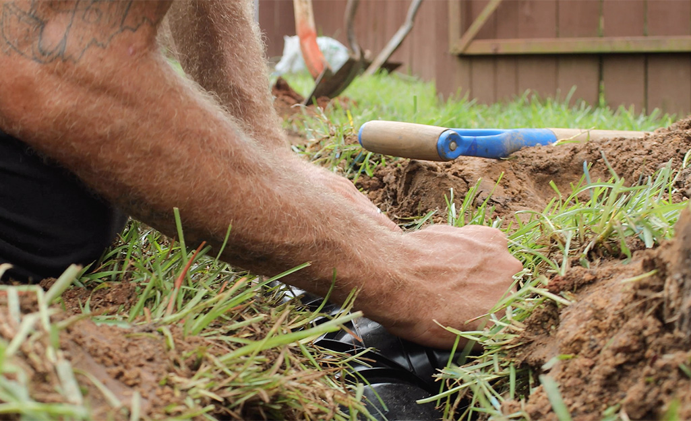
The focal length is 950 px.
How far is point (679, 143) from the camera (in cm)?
111.8
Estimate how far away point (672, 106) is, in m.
1.983
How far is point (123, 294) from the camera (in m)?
0.869
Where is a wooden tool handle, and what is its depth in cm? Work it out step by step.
Pixel: (402, 139)
Edges: (359, 134), (437, 143)
Span in the image = √((437 − 359)² + (143 − 134)²) = 79 px
Real span ≈ 9.6 cm
Distance = focal length × real span / span in the image = 950 × 9.6 / 79 = 115.4 cm
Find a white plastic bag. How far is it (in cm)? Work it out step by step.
Pixel: (298, 60)
Edges: (276, 65), (347, 50)
Span in the image = √((347 − 276)² + (65 − 50)²) = 73 px
Real span ≈ 25.5 cm
Distance = focal length × real span / span in the image = 950 × 25.5 / 73 = 331.8 cm
